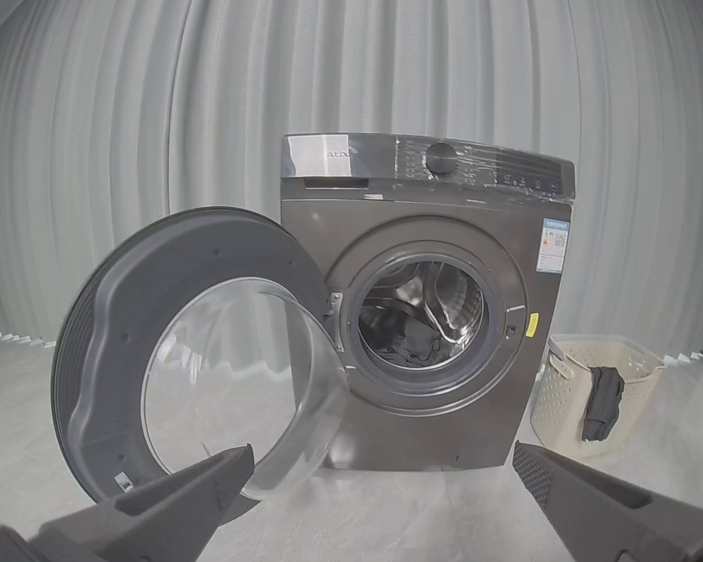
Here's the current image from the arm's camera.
Depth reading at the point at (273, 453) in centimeters? Round it. Digits only.
41
what is distance of the point at (450, 317) to the camera
Report lengths in centimeters. Round it. Digits only.
85
Range to the point at (385, 400) in centimeters? Round it. Digits only.
61
How far from the camera would you say the point at (395, 241) is in centimeters? Round it. Digits only.
53
what is distance of the point at (213, 315) to the camera
Report lengths in centimeters. Round it. Digits only.
30
please estimate depth for the point at (600, 398)
Report lengths in centimeters. Round it. Digits only.
51
What's the range from the camera to the point at (587, 134) in centimeters? Round it. Digits only.
86
